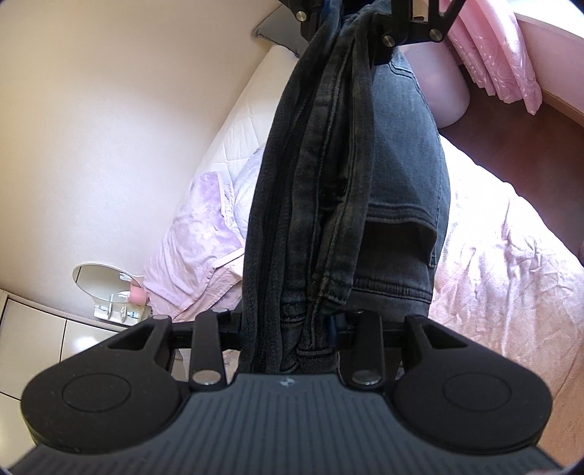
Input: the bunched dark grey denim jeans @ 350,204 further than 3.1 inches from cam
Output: yes
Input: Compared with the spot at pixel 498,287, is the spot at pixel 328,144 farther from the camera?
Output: no
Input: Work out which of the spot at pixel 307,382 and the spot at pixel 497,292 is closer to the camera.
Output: the spot at pixel 307,382
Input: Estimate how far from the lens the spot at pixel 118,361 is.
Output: 2.5 inches
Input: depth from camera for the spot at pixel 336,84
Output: 4.1 inches
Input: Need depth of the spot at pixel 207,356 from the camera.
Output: 3.0 inches
